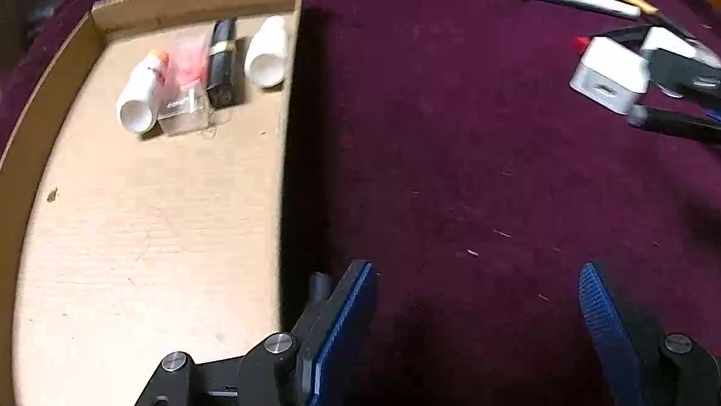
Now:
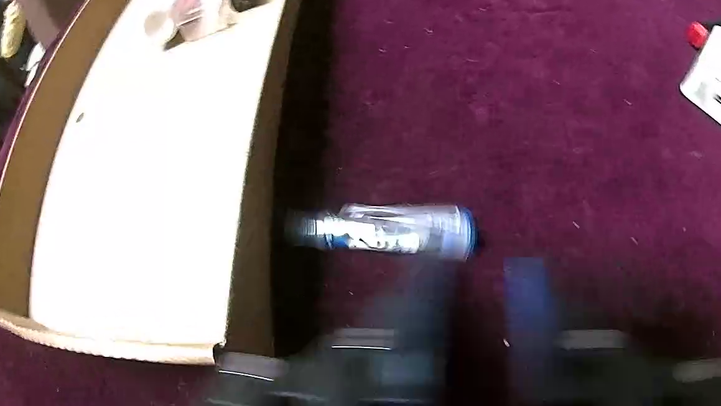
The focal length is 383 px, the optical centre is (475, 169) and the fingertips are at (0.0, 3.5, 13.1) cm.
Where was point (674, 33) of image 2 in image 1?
[565, 46]
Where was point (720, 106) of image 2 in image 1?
[602, 92]
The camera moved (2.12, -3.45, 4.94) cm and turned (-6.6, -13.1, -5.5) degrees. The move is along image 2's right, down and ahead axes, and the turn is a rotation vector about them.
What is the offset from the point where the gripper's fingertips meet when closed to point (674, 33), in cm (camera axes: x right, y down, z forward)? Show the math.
Match in image 1: (565, 46)
Lens distortion: too large to triangulate
Depth by eye ~ 19.5 cm
Right of the camera ~ 11.8 cm
Down from the camera ~ -8.1 cm
Offset = (right, down, depth) - fingertips = (11.8, -8.1, 19.5) - (0.0, 3.5, 13.1) = (11.8, -11.6, 6.4) cm
Between the fingers? no
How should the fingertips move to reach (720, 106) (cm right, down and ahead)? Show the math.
Match in image 1: (602, 92)
Lens distortion: too large to triangulate
Depth by eye ~ 15.6 cm
Right of the camera ~ 11.8 cm
Down from the camera ~ -3.0 cm
Offset = (right, down, depth) - fingertips = (11.8, -3.0, 15.6) - (0.0, 3.5, 13.1) = (11.8, -6.5, 2.5) cm
Between the fingers? no
